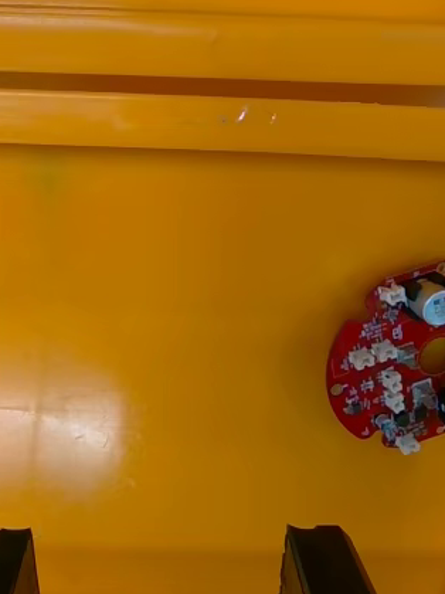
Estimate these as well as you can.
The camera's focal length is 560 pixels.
camera range gap the point at (204, 477) over the point at (356, 349) = 4.1 cm
camera range gap the point at (40, 465) over the point at (424, 281) = 3.7 cm
camera range gap the point at (190, 485) over the point at (376, 207) = 5.3 cm
the point at (131, 332) depth value = 25.4 cm
the point at (190, 485)–the point at (204, 477) distance = 0.9 cm
direct distance the point at (40, 465)–the point at (356, 349) = 16.7 cm
